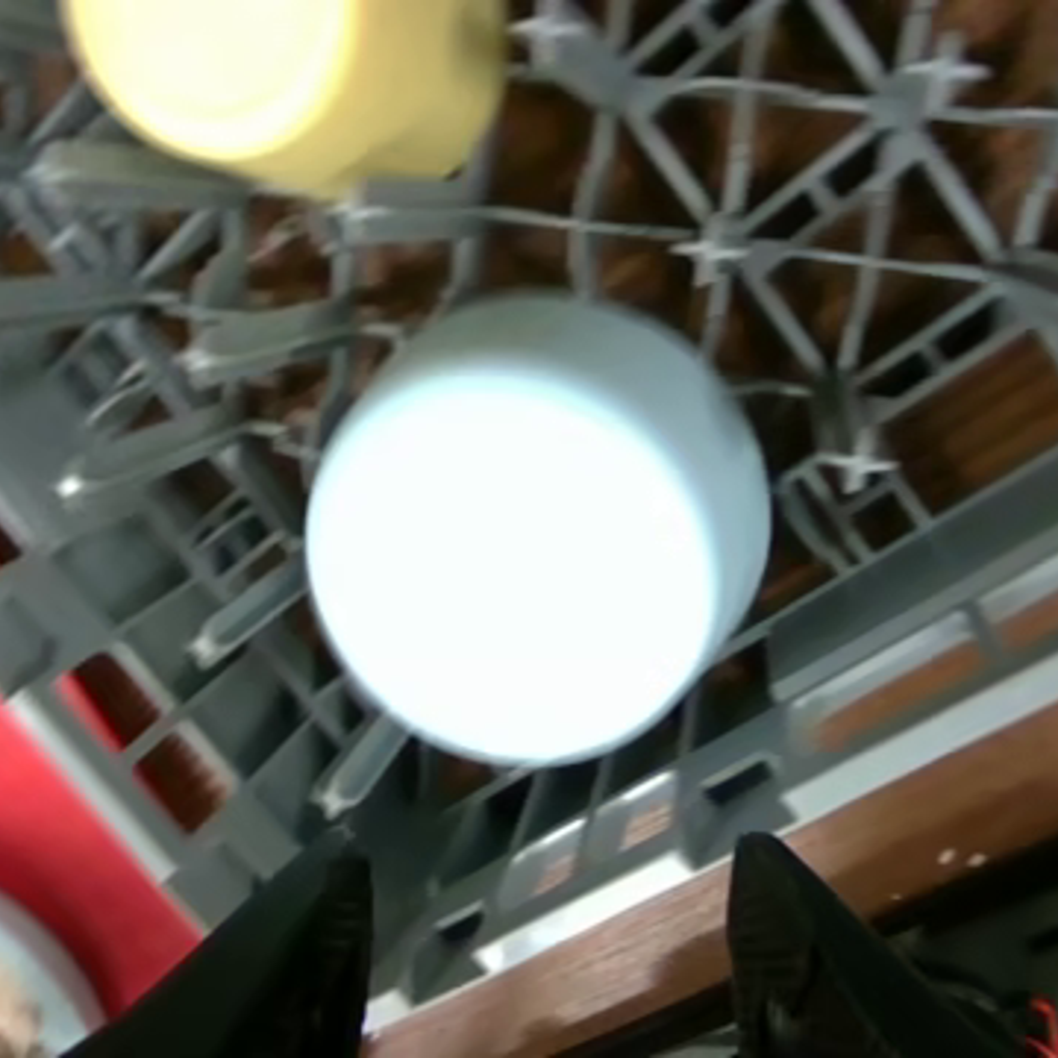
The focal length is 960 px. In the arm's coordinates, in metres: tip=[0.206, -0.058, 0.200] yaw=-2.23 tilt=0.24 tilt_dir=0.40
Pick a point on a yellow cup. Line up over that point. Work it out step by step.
Yellow cup: pixel (310, 92)
Where the gripper would land: (667, 519)
Error right in the image: about -0.066 m
Error up in the image: about 0.084 m
Image right, in the arm's axes = (cos(yaw), sin(yaw)) = (cos(-2.23), sin(-2.23)) = (-0.612, -0.790)
Image up, in the arm's axes = (-sin(yaw), cos(yaw)) = (0.790, -0.612)
Move = error right * image right + error up * image up = -0.066 * (-0.612, -0.790) + 0.084 * (0.790, -0.612) = (0.107, 0.001) m
New position = tip + move = (0.206, -0.058) + (0.107, 0.001) = (0.313, -0.057) m
Distance to move = sqrt(0.107^2 + 0.001^2) = 0.107 m
Lined up already (within 0.02 m)? 0.107 >= 0.02, so no
